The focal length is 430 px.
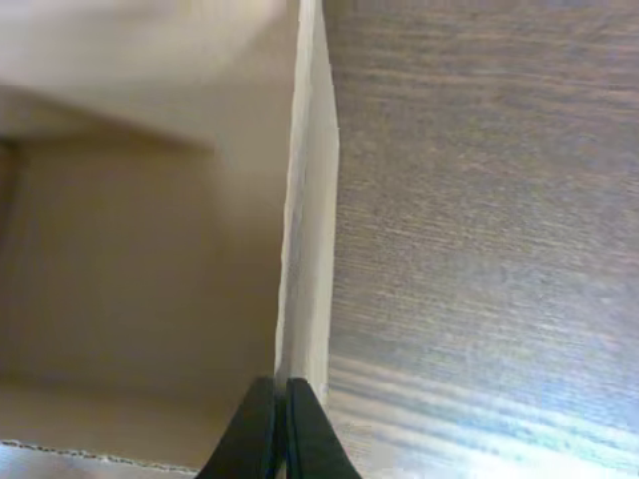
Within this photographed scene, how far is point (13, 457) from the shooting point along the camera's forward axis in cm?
23.4

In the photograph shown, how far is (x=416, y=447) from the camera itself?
0.22 metres

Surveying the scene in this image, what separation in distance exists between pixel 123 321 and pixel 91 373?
0.03 meters

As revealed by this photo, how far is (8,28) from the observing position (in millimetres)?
157

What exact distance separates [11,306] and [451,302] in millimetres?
231

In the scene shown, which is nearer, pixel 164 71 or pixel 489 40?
pixel 164 71

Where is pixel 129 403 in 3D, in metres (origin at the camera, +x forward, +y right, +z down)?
(0.192, -0.088, 0.076)

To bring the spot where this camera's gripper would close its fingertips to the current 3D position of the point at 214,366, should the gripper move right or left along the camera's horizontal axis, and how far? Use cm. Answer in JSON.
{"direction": "left", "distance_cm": 4.2}

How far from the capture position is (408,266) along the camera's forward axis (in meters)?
0.22

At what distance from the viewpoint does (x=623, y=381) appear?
8.15 inches

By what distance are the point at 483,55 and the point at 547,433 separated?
0.18 m

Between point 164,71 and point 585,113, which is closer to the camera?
point 164,71

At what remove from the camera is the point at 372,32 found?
221mm

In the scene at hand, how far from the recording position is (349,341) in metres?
0.22

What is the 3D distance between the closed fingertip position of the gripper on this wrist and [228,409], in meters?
0.12

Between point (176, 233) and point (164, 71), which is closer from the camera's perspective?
point (164, 71)

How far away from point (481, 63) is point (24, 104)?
22.3 cm

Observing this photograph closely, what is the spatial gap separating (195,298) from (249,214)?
50 mm

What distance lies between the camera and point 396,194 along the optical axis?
219 millimetres

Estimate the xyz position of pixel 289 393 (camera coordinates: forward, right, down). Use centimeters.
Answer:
(8.3, -0.6, 3.0)

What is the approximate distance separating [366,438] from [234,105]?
174 millimetres

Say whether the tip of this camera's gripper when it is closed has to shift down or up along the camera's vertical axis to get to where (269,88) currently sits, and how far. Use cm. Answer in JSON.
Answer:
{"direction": "up", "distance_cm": 9.9}

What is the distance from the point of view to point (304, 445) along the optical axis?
64 millimetres

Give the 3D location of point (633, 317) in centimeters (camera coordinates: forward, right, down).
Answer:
(20.7, 14.1, 3.5)

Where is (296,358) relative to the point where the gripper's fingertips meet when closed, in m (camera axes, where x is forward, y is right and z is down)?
(0.005, 0.003, -0.007)
